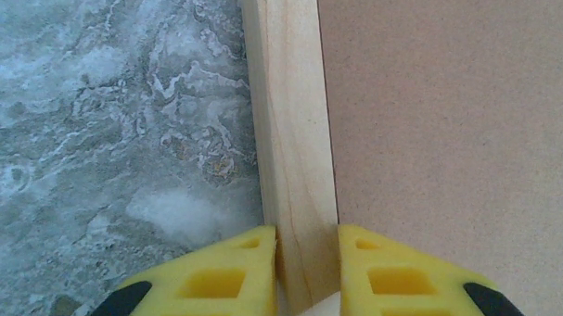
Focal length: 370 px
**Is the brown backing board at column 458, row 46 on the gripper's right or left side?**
The brown backing board at column 458, row 46? right.

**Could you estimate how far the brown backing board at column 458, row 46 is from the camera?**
About 11.9 cm.

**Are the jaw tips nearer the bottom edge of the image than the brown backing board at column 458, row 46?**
Yes.

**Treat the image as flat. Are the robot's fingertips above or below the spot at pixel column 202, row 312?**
The robot's fingertips appear above the spot at pixel column 202, row 312 in the image.

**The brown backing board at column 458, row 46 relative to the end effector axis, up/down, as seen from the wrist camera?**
You need 3.9 cm up.

